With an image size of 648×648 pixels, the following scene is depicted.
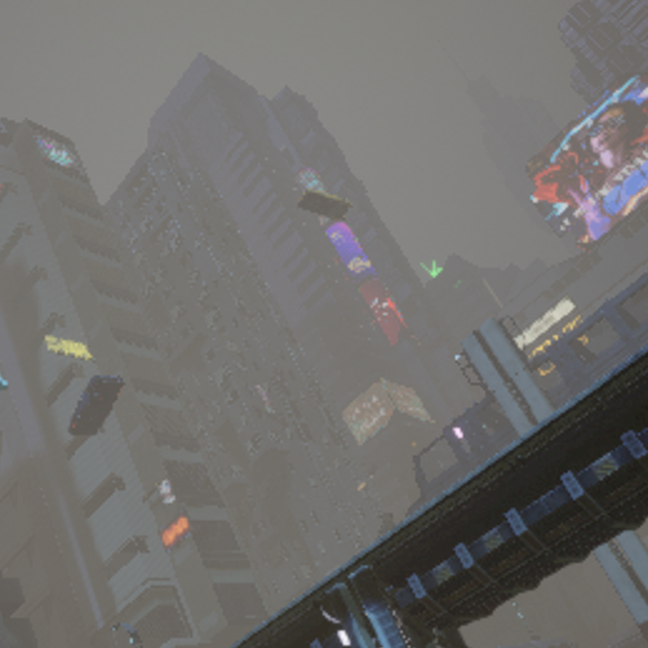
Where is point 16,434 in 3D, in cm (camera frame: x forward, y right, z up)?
(7382, -2938, -1069)

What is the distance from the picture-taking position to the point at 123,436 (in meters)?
68.6

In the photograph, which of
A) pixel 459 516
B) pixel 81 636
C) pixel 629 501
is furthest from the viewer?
pixel 81 636

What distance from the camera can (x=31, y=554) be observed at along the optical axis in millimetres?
69455

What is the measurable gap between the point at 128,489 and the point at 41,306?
2119 cm

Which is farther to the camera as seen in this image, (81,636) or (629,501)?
(81,636)

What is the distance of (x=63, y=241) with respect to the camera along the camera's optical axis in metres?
80.3

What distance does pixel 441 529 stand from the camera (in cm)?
1669

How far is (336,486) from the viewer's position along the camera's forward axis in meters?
78.0

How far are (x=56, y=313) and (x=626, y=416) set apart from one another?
6650 cm

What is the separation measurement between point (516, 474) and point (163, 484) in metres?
52.2

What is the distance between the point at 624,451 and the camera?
15173mm

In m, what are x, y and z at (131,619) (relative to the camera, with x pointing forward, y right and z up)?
(59.61, -15.40, -23.57)

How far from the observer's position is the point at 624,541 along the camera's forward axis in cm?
3687

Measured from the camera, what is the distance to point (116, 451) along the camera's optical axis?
2618 inches

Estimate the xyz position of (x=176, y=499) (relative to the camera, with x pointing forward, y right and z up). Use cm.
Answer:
(6299, -1208, -1443)

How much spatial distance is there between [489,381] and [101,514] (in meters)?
36.3

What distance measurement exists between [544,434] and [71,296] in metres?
68.1

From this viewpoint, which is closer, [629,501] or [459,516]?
[629,501]

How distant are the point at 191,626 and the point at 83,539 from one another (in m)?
13.0

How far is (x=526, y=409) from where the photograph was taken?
136ft

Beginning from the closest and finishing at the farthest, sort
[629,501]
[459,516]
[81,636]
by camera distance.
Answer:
[629,501] < [459,516] < [81,636]
